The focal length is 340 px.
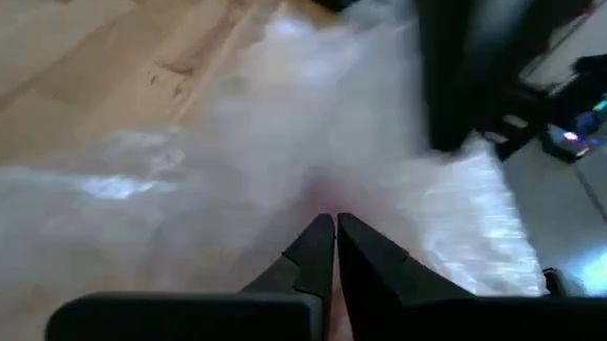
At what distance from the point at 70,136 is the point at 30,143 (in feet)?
0.073

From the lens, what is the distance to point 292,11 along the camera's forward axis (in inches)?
19.48

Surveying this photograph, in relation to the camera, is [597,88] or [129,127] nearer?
[129,127]

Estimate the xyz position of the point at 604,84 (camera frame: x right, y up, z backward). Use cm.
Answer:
(51.0, 14.6, -56.4)

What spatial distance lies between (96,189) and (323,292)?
203 mm

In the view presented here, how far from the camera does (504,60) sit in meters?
0.080

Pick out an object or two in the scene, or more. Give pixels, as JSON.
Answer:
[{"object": "bubble wrap", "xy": [318, 190]}]

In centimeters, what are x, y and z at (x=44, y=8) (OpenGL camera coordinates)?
(-23.2, 14.5, -30.0)

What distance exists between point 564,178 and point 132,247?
295.2cm

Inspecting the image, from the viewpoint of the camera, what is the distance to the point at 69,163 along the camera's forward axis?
21.8cm

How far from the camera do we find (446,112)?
0.082 m

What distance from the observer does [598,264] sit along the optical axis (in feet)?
6.039

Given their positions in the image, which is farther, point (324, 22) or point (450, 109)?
point (324, 22)

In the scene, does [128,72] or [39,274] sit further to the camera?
[128,72]

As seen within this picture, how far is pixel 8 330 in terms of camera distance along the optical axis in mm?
156

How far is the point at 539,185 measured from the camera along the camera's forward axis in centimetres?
217.4

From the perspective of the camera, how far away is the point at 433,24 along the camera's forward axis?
0.265ft

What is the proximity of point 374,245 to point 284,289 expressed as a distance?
2.7 cm
